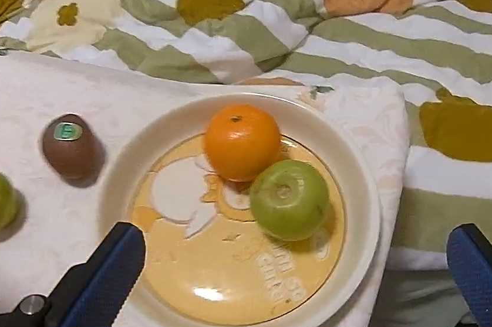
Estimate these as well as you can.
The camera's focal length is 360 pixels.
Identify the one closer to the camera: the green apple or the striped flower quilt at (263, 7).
green apple

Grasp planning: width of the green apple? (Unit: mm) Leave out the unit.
50

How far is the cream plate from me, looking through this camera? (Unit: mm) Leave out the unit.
220

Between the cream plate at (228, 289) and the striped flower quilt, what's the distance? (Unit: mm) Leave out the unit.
549

